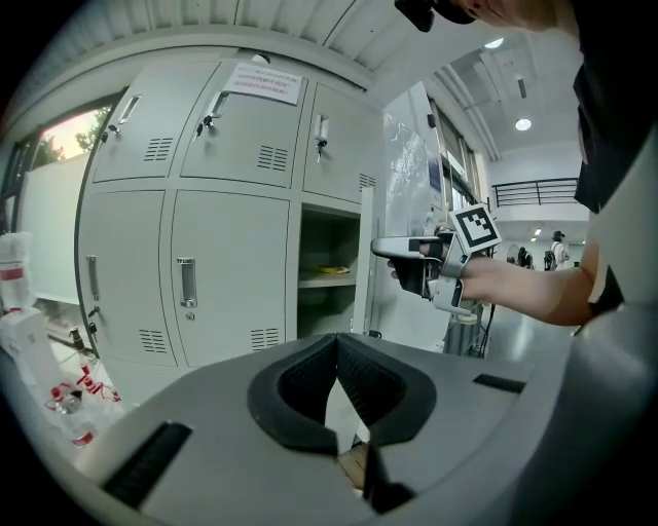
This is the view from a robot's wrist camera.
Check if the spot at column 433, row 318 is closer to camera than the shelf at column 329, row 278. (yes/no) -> no
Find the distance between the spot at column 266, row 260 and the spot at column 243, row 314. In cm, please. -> about 14.2 cm
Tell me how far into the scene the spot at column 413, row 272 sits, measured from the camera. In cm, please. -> about 25.6 cm
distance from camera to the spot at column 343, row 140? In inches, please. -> about 16.2 in
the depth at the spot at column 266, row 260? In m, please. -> about 0.345 m
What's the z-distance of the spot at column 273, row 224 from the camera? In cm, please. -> about 34.6 cm
